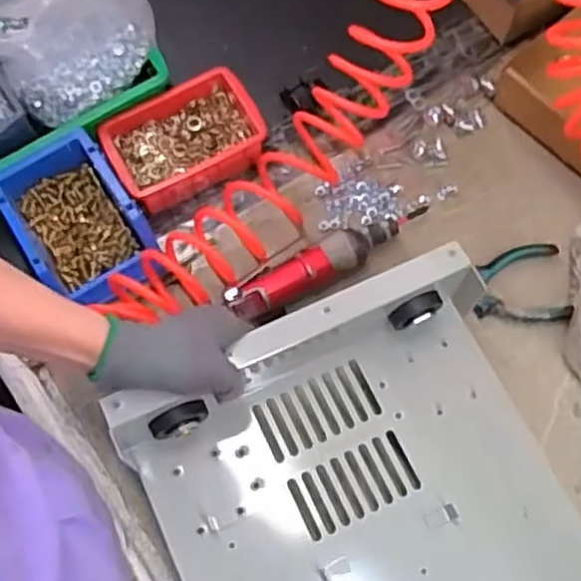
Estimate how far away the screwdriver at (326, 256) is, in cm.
68.8
